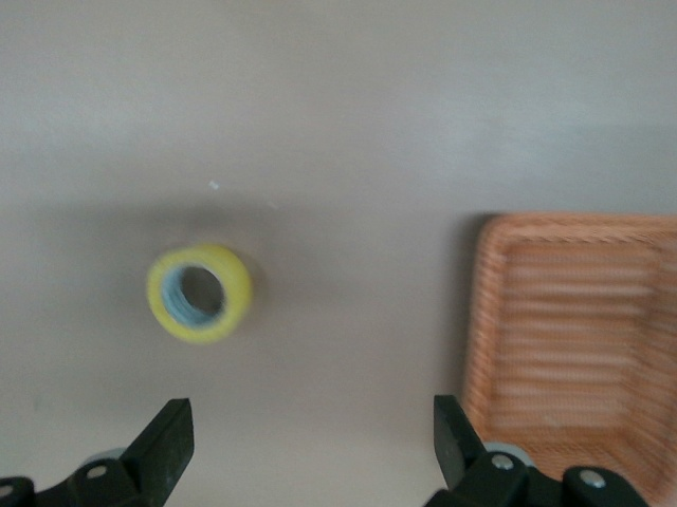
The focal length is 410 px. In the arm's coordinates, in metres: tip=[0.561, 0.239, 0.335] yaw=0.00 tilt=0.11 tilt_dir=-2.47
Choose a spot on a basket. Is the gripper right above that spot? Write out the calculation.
Basket: at (572, 367)
Going straight down, the gripper lands at: (353, 255)
Offset right in the picture ≈ 0.264 m
Offset up in the picture ≈ -0.139 m
Picture right, in the arm's axes = (cos(yaw), sin(yaw)) = (cos(0.00), sin(0.00)) = (1.000, 0.000)
Picture up, in the arm's axes = (-sin(yaw), cos(yaw)) = (0.000, 1.000)
Move = offset right × picture right + offset up × picture up = 0.264 × (1.000, 0.000) + (-0.139) × (0.000, 1.000) = (0.264, -0.139) m
Goal = tip + move = (0.561, 0.239) + (0.264, -0.139) = (0.825, 0.100) m
Distance to move = √(0.264² + (-0.139)²) = 0.298 m
Lined up (within 0.02 m)? 0.298 ≥ 0.02, so no
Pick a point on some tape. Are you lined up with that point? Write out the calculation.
Tape: at (194, 324)
Going straight down, the gripper lands at: (353, 255)
Offset right in the picture ≈ -0.182 m
Offset up in the picture ≈ -0.074 m
Picture right, in the arm's axes = (cos(yaw), sin(yaw)) = (cos(0.00), sin(0.00)) = (1.000, 0.000)
Picture up, in the arm's axes = (-sin(yaw), cos(yaw)) = (0.000, 1.000)
Move = offset right × picture right + offset up × picture up = -0.182 × (1.000, 0.000) + (-0.074) × (0.000, 1.000) = (-0.182, -0.074) m
Goal = tip + move = (0.561, 0.239) + (-0.182, -0.074) = (0.379, 0.165) m
Distance to move = √((-0.182)² + (-0.074)²) = 0.196 m
Lined up (within 0.02 m)? 0.196 ≥ 0.02, so no
